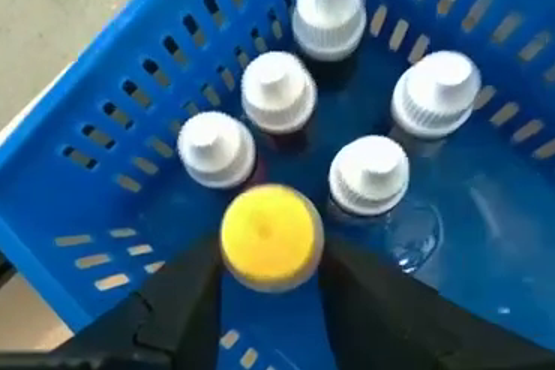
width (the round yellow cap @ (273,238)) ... 0.7 inches
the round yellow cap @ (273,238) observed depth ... 3.2 inches
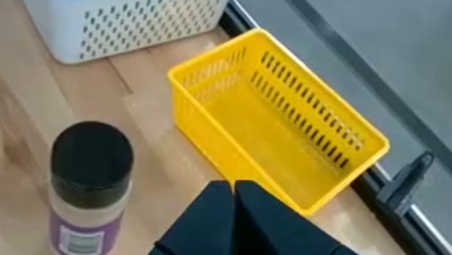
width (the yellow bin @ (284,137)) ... 4.5 inches
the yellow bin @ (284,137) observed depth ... 17.9 inches
